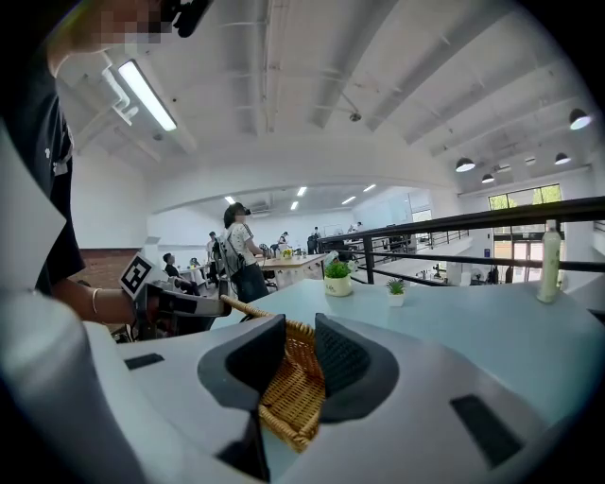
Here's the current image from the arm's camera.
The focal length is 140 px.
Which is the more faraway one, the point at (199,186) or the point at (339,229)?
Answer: The point at (339,229).
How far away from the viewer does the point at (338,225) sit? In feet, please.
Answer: Around 18.2 ft.
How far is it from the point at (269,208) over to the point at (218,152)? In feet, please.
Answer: Around 10.2 ft.
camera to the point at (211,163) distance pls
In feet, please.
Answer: Around 7.7 ft.
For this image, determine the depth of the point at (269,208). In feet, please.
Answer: Around 17.8 ft.
